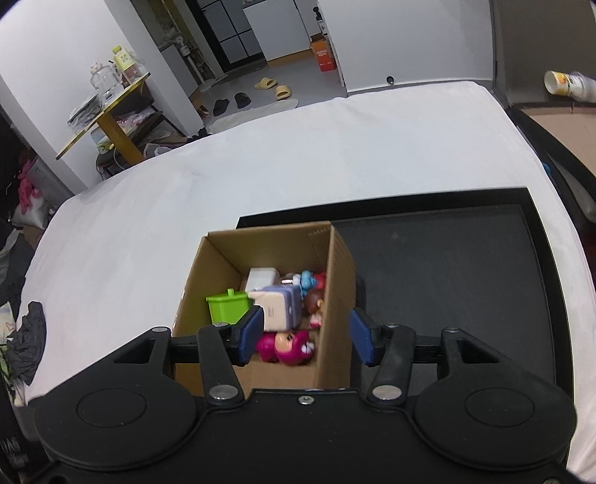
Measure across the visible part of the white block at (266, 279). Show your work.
True size ≈ 4.1 cm
Opposite edges: (246, 280), (279, 279)
Size in the image = √((279 − 246)² + (280 − 279)²) = 33 px
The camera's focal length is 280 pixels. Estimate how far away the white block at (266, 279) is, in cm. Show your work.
Distance from the camera = focal length × true size ÷ size in the image = 280 × 4.1 ÷ 33 = 34.8 cm
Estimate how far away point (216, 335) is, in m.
0.09
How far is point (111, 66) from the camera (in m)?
0.83
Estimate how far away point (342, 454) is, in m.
0.04
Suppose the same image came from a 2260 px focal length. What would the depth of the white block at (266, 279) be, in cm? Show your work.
Distance from the camera = focal length × true size ÷ size in the image = 2260 × 4.1 ÷ 33 = 280.8 cm
